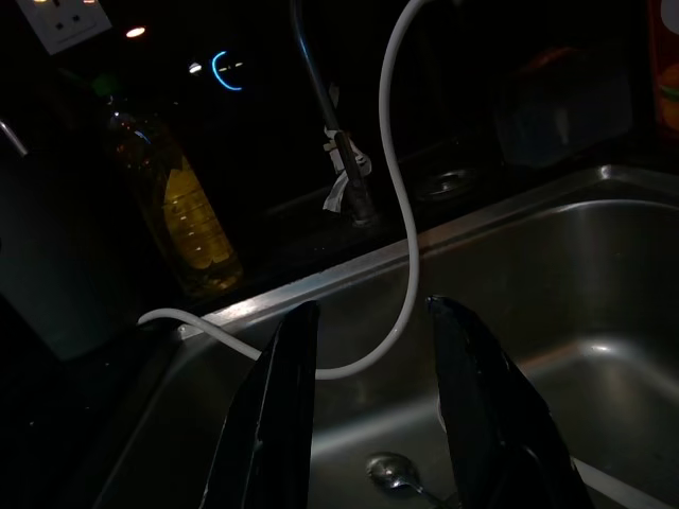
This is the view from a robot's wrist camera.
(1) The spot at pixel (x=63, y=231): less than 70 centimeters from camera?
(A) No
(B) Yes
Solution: (B) Yes
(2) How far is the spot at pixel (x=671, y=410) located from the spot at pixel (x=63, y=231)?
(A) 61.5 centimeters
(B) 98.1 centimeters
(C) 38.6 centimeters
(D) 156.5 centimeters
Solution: (A) 61.5 centimeters
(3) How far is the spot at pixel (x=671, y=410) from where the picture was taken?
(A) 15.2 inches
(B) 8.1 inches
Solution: (A) 15.2 inches
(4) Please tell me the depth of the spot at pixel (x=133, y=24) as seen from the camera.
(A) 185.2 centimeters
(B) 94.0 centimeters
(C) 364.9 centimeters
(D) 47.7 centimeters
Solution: (D) 47.7 centimeters
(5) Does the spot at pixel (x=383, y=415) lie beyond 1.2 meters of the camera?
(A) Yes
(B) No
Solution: (B) No
